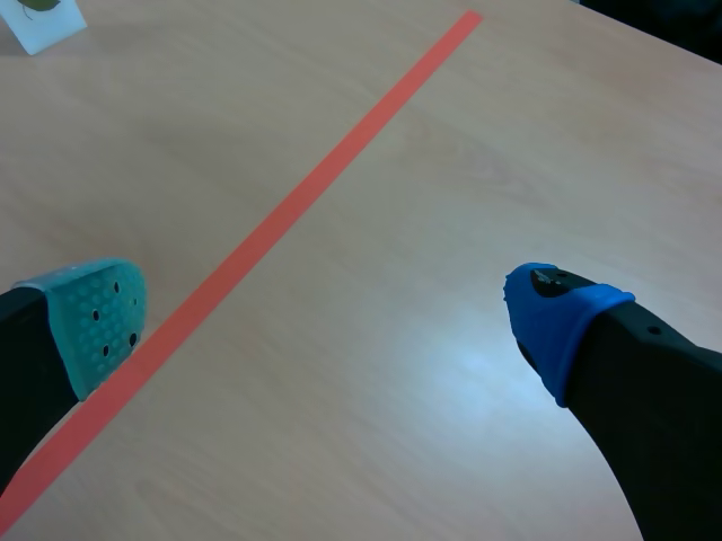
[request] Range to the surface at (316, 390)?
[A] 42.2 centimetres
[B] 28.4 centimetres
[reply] [B]
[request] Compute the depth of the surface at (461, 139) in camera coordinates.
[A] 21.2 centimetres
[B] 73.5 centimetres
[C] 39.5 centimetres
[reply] [C]
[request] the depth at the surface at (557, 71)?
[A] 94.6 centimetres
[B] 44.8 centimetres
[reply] [B]
